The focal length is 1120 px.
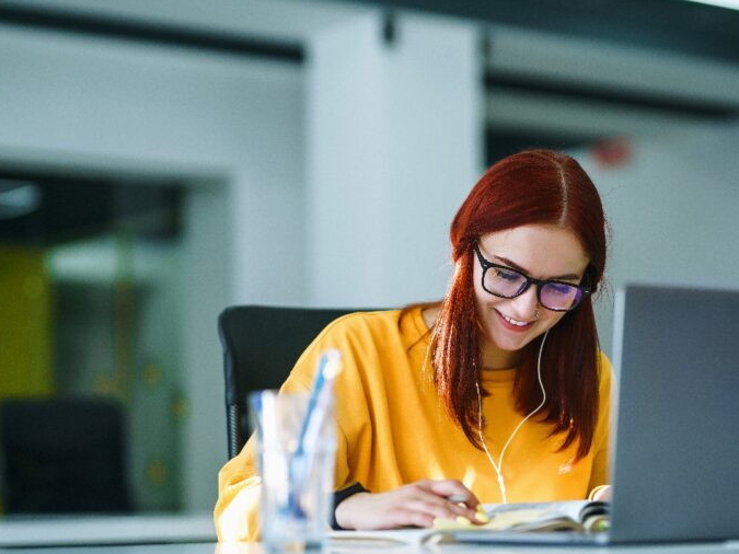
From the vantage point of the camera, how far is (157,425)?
6.27 metres

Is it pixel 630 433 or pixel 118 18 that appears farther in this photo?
pixel 118 18

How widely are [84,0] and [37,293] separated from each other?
2.41 metres

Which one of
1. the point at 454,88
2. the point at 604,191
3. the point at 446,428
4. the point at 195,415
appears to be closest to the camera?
the point at 446,428

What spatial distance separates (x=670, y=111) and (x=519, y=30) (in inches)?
110

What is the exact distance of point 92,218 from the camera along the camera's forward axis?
6.35 m

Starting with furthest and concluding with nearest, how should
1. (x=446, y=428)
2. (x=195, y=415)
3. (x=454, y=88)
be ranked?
(x=195, y=415) > (x=454, y=88) > (x=446, y=428)

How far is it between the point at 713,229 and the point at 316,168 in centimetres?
289

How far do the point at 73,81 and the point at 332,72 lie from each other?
1224mm

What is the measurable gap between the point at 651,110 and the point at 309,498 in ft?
19.0

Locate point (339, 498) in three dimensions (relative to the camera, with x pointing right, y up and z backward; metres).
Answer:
(-0.04, -0.29, -1.48)

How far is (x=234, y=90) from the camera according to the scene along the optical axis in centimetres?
563

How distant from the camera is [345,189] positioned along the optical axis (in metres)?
4.96

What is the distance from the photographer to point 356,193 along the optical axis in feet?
16.1

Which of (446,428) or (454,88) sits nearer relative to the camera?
(446,428)

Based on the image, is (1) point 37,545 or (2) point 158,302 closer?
(1) point 37,545

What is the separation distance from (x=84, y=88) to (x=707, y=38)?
9.22 feet

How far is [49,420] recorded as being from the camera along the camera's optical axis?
4.03 m

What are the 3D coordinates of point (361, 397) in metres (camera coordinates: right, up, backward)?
(-0.01, -0.19, -1.76)

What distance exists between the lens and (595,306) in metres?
1.90

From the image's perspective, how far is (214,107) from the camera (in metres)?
5.57

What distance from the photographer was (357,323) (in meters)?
1.83

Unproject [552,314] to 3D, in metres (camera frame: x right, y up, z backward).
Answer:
(0.28, -0.06, -1.74)
